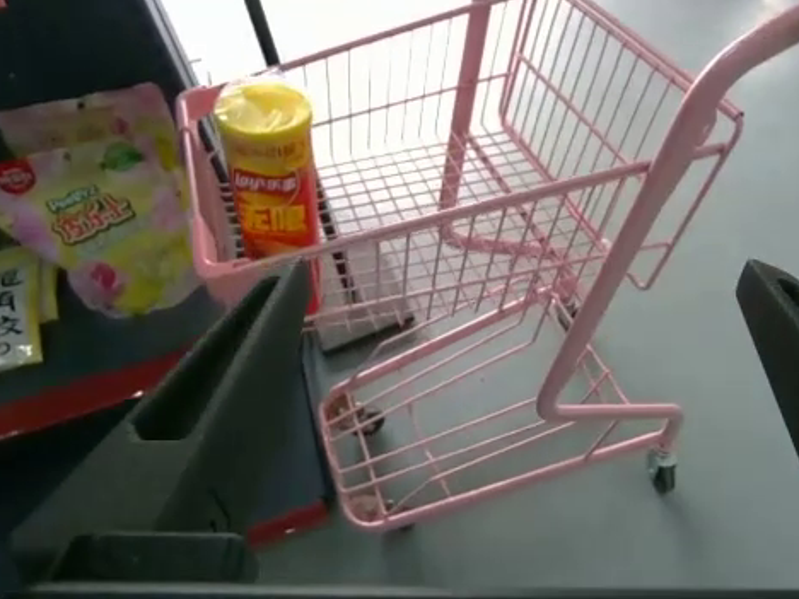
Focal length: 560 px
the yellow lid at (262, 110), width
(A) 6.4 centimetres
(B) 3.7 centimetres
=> A
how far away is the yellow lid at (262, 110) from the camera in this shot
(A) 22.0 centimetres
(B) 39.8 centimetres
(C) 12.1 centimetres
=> B
